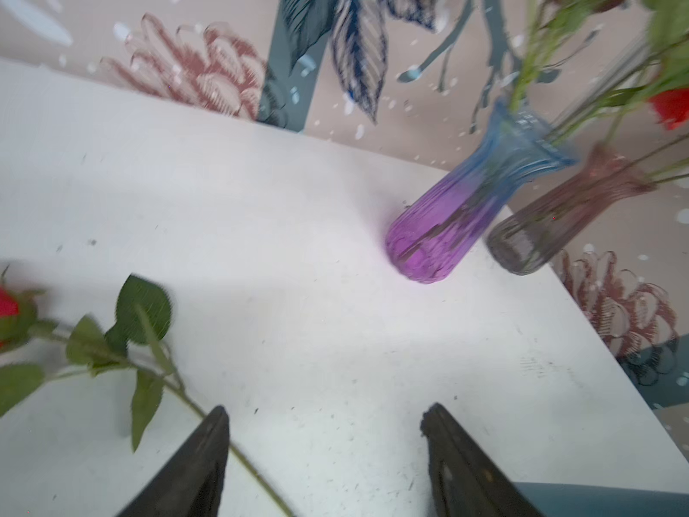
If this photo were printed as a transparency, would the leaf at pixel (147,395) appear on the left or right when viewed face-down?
right
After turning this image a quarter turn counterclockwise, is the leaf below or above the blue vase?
below
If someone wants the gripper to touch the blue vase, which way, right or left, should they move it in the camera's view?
right
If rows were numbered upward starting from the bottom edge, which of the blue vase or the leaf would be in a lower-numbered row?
the leaf
